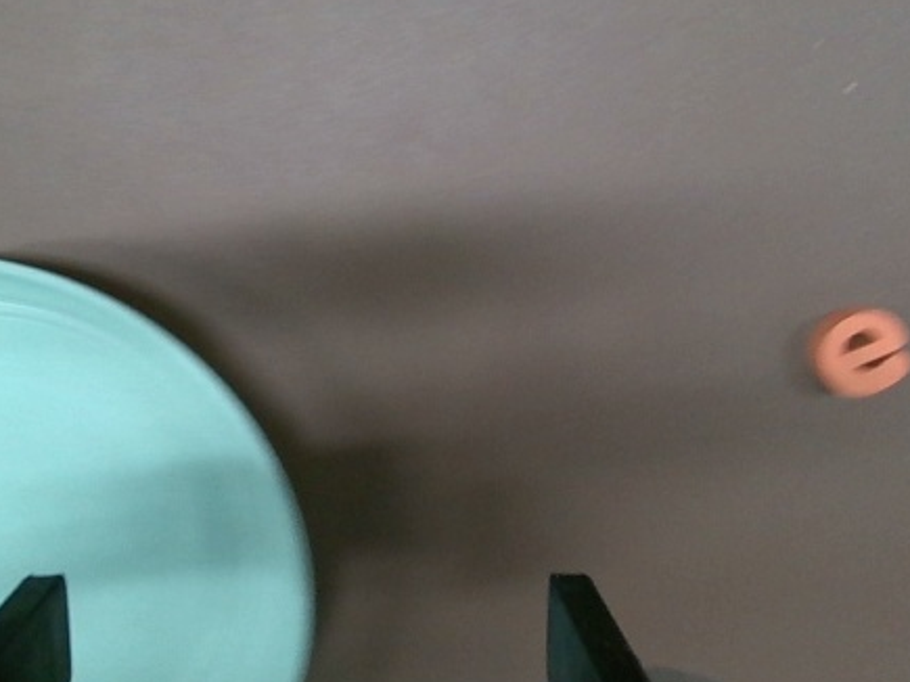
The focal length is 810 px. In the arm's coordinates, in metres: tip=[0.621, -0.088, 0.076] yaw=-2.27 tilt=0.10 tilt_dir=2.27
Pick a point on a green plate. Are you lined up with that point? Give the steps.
Green plate: pixel (88, 455)
Going straight down, the gripper lands at: (332, 438)
Gap right in the picture ≈ -0.072 m
Gap up in the picture ≈ 0.000 m
Picture right, in the arm's axes = (cos(yaw), sin(yaw)) = (cos(-2.27), sin(-2.27)) = (-0.644, -0.765)
Picture up, in the arm's axes = (-sin(yaw), cos(yaw)) = (0.765, -0.644)
Move = gap right × picture right + gap up × picture up = -0.072 × (-0.644, -0.765) + 0.000 × (0.765, -0.644) = (0.046, 0.055) m
Target = tip + move = (0.621, -0.088) + (0.046, 0.055) = (0.667, -0.033) m
Distance to move = √(0.046² + 0.055²) = 0.072 m
Lined up (within 0.02 m)? 0.072 ≥ 0.02, so no
